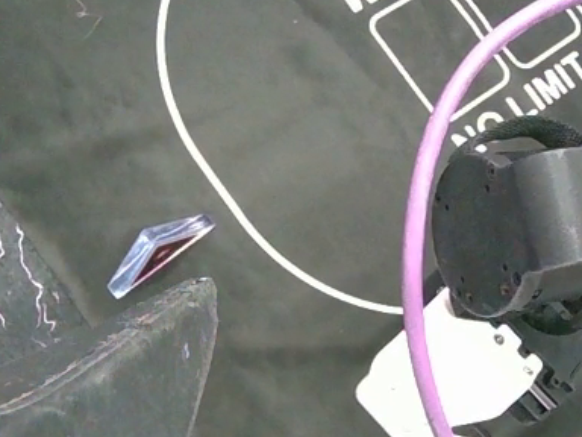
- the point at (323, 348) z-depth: 42 centimeters.
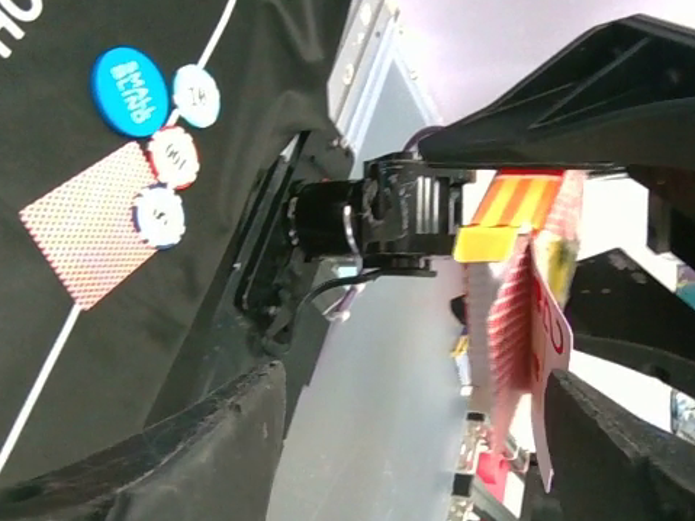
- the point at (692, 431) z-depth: 221 centimeters.
